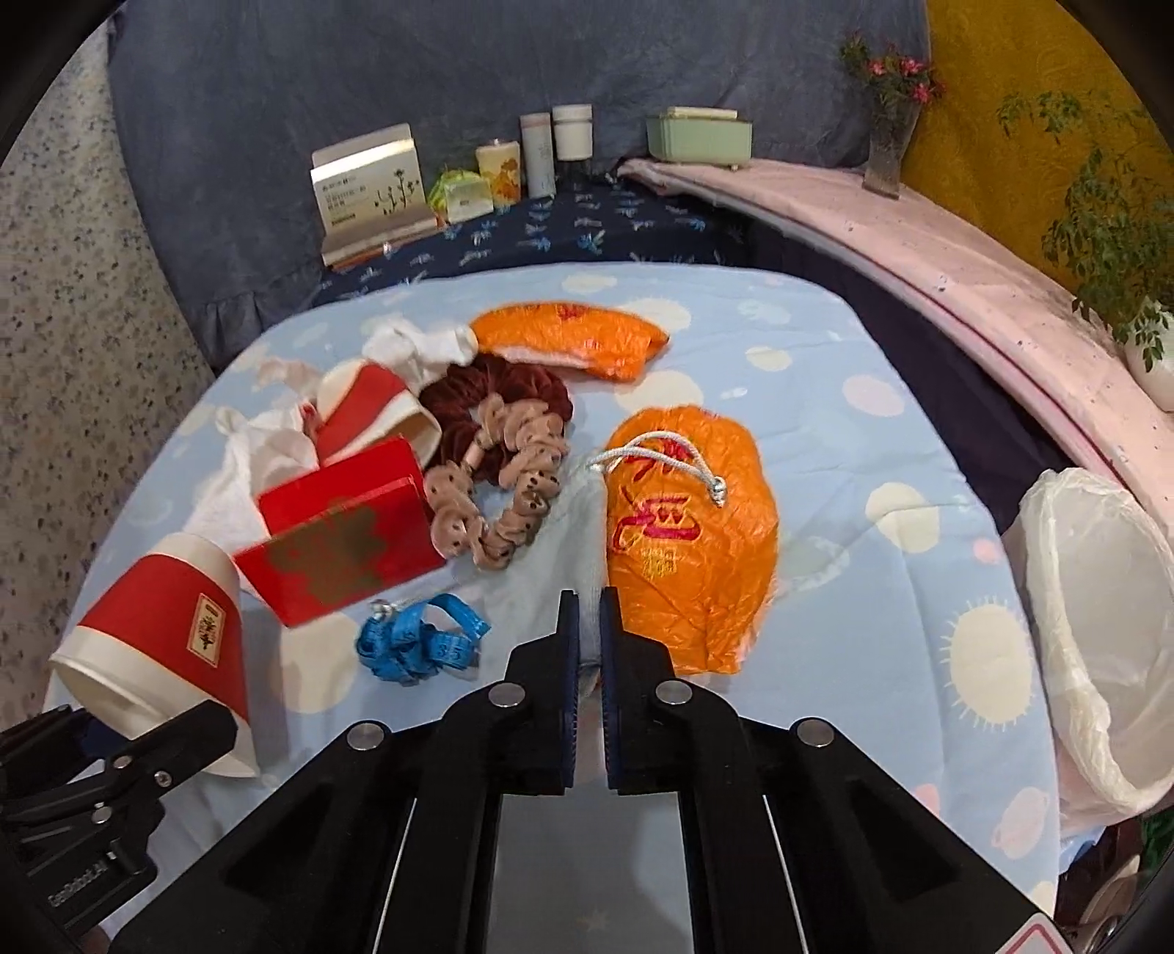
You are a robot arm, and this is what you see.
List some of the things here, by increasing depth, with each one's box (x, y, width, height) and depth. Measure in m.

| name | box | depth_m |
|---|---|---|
| blue measuring tape | [356, 593, 134, 92] | 0.152 |
| orange plastic package | [607, 406, 172, 269] | 0.165 |
| red box | [233, 438, 212, 189] | 0.166 |
| crumpled white tissue | [183, 404, 135, 151] | 0.187 |
| red and white paper cup | [313, 358, 128, 108] | 0.223 |
| dark red velvet scrunchie | [419, 353, 154, 130] | 0.224 |
| crumpled white tissue | [362, 316, 116, 79] | 0.227 |
| crumpled white tissue | [256, 357, 68, 43] | 0.228 |
| orange plastic package | [470, 302, 198, 80] | 0.269 |
| light green plastic box | [647, 116, 105, 51] | 0.653 |

